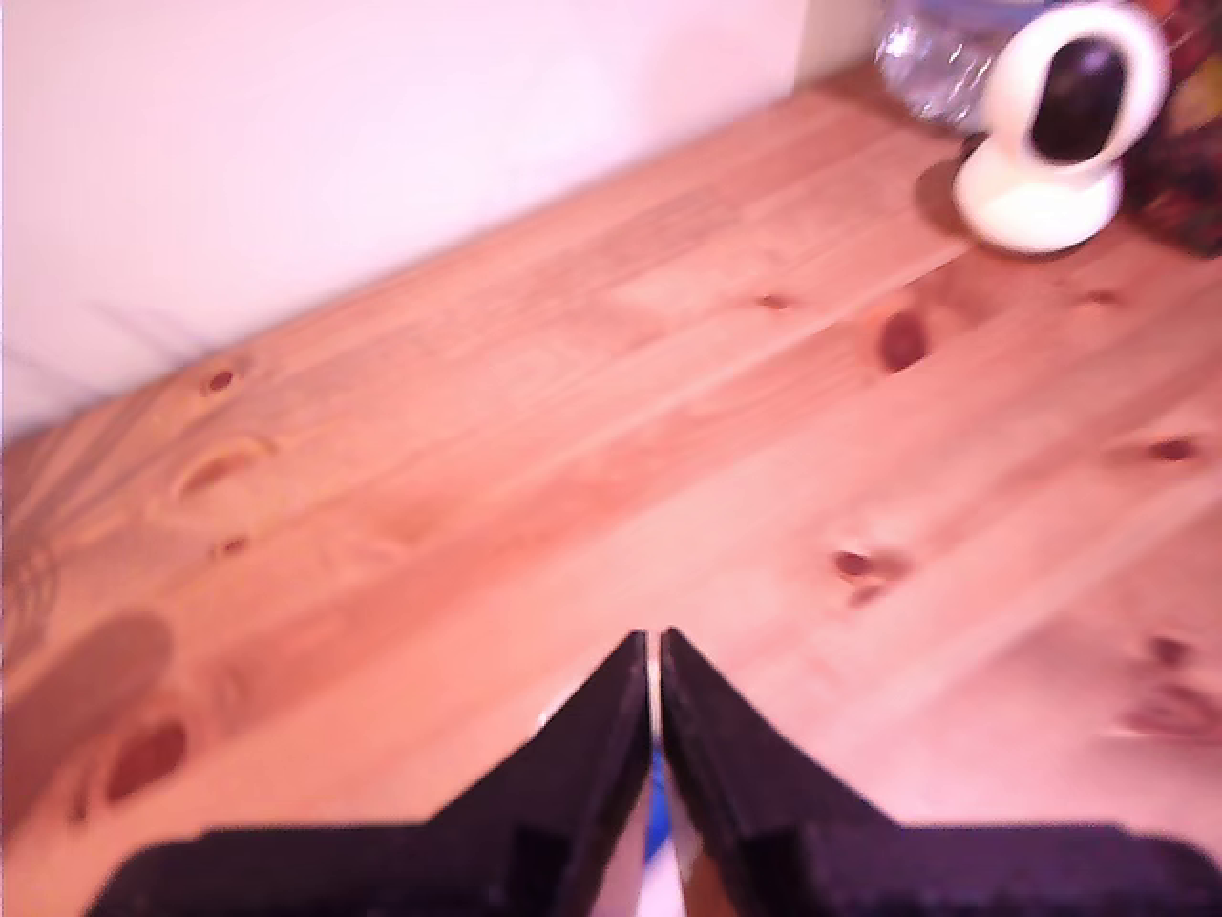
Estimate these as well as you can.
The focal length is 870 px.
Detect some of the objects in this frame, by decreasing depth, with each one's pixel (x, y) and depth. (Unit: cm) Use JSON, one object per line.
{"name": "clear plastic container", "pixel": [934, 56], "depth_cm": 56.2}
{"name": "dark red object", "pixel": [1173, 176], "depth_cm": 47.8}
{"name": "white security camera", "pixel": [1077, 86], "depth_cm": 42.3}

